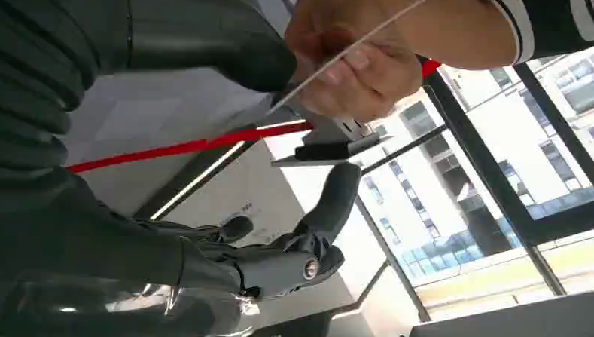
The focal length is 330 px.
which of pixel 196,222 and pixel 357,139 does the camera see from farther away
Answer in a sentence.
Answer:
Of pixel 196,222 and pixel 357,139, the one sitting further away is pixel 196,222.
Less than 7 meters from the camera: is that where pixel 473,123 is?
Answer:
Yep.
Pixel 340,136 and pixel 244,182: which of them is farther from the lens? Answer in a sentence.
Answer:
Of pixel 340,136 and pixel 244,182, the more distant from the viewpoint is pixel 244,182.
